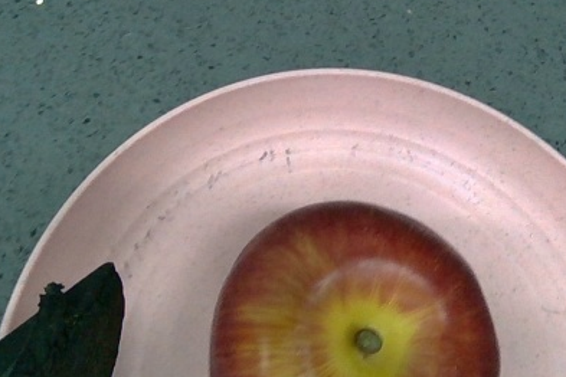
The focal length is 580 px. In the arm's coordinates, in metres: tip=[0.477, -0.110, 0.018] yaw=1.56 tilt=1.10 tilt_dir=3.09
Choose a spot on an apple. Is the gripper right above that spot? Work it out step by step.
Apple: pixel (356, 354)
Spot straight below the gripper: (334, 348)
Error right in the picture ≈ 0.006 m
Error up in the picture ≈ -0.001 m
Picture right, in the arm's axes = (cos(yaw), sin(yaw)) = (cos(1.56), sin(1.56)) = (0.011, 1.000)
Picture up, in the arm's axes = (-sin(yaw), cos(yaw)) = (-1.000, 0.011)
Move = error right · picture right + error up · picture up = 0.006 · (0.011, 1.000) + (-0.001) · (-1.000, 0.011) = (0.001, 0.006) m
Goal = tip + move = (0.477, -0.110) + (0.001, 0.006) = (0.478, -0.104) m
Distance to move = √(0.001² + 0.006²) = 0.006 m
Lined up (within 0.02 m)? 0.006 < 0.02, so yes
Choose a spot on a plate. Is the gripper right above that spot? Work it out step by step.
Plate: pixel (278, 160)
Spot straight below the gripper: (334, 348)
Error right in the picture ≈ -0.013 m
Error up in the picture ≈ 0.088 m
Picture right, in the arm's axes = (cos(yaw), sin(yaw)) = (cos(1.56), sin(1.56)) = (0.011, 1.000)
Picture up, in the arm's axes = (-sin(yaw), cos(yaw)) = (-1.000, 0.011)
Move = error right · picture right + error up · picture up = -0.013 · (0.011, 1.000) + 0.088 · (-1.000, 0.011) = (-0.088, -0.012) m
Goal = tip + move = (0.477, -0.110) + (-0.088, -0.012) = (0.389, -0.122) m
Distance to move = √((-0.088)² + (-0.012)²) = 0.089 m
Lined up (within 0.02 m)? 0.089 ≥ 0.02, so no
